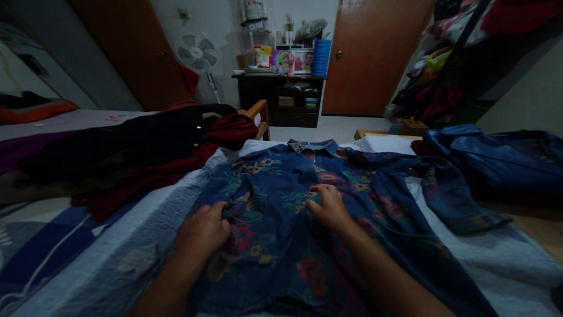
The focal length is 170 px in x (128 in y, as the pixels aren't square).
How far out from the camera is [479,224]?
12.65 inches

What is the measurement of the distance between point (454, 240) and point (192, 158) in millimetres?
624

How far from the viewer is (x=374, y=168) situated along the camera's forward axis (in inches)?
20.57

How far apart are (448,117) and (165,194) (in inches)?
77.68

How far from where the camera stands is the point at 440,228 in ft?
1.142

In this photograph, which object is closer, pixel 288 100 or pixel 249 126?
pixel 249 126

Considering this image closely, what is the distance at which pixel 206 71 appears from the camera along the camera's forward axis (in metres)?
1.828

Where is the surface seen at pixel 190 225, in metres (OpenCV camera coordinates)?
(-0.153, 0.149, 0.299)

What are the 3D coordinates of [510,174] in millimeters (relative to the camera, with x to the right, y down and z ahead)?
(505, 48, 349)

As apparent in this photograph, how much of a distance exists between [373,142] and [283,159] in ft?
1.281

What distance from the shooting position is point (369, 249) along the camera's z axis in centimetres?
26.8

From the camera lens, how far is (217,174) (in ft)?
1.688

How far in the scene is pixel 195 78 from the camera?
2239 millimetres

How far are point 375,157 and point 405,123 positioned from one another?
799 millimetres

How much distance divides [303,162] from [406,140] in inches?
17.91

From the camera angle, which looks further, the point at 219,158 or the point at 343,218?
the point at 219,158

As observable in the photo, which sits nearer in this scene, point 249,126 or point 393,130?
point 249,126

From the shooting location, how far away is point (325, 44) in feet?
4.305

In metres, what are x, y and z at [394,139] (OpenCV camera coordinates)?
(0.482, -0.109, 0.693)

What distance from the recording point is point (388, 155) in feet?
1.690

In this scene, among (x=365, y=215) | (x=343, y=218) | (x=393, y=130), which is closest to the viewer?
(x=343, y=218)

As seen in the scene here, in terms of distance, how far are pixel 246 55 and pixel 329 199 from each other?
1941 mm

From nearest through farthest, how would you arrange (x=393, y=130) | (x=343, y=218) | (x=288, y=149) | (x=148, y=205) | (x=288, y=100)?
1. (x=343, y=218)
2. (x=148, y=205)
3. (x=288, y=149)
4. (x=393, y=130)
5. (x=288, y=100)
